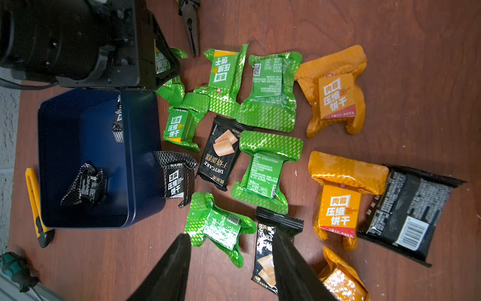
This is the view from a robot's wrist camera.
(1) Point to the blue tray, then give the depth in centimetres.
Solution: (141, 156), 22.1 cm
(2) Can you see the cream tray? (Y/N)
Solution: N.
